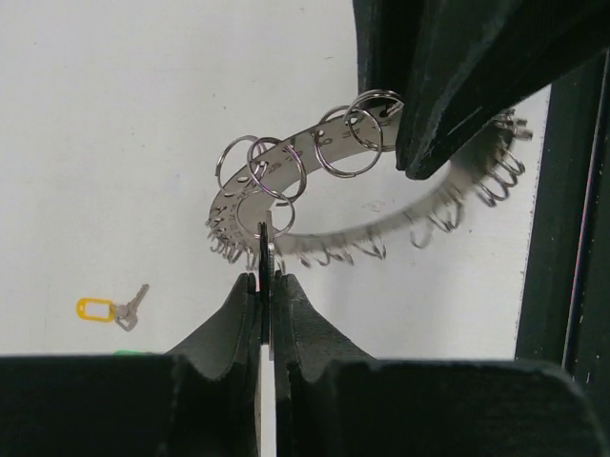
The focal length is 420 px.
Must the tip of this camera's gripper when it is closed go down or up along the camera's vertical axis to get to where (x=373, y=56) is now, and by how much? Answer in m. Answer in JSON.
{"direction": "up", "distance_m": 0.066}

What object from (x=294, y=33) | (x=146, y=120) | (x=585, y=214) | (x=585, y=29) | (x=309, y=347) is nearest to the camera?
(x=309, y=347)

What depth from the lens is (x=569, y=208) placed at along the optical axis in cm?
30.8

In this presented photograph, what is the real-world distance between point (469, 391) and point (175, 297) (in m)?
0.384

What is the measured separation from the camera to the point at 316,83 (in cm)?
35.4

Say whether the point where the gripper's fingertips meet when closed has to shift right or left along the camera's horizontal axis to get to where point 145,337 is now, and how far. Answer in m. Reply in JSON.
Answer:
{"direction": "left", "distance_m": 0.146}

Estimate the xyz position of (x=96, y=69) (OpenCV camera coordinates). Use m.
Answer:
(-0.216, -0.165, 0.415)

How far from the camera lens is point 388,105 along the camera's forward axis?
0.410 feet

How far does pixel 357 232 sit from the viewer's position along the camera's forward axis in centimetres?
34.3

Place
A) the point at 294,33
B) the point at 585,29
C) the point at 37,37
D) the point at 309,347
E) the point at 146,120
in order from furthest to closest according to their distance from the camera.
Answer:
the point at 37,37, the point at 146,120, the point at 294,33, the point at 585,29, the point at 309,347

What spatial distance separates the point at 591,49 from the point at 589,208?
238 millimetres

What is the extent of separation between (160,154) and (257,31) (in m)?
0.145

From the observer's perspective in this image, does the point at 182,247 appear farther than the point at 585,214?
Yes

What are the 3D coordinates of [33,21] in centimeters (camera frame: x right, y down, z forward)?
(-30.2, -23.1, 43.9)

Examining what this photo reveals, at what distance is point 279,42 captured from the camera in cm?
36.3

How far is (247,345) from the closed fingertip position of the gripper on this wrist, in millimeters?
66

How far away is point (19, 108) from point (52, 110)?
0.050 m

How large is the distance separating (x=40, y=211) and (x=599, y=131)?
0.517 m

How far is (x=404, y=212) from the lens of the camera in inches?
13.14

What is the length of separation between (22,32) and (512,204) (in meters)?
0.529

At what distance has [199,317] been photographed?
0.381 m

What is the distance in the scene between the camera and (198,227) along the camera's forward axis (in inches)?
15.03

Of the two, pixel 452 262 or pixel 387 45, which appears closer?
pixel 387 45

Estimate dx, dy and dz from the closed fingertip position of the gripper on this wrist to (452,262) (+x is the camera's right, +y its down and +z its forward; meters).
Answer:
(0.124, 0.006, 0.176)

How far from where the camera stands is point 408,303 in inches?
13.11

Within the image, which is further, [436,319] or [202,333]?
[436,319]

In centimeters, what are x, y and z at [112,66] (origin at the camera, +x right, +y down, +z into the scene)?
(-19.6, -16.6, 41.0)
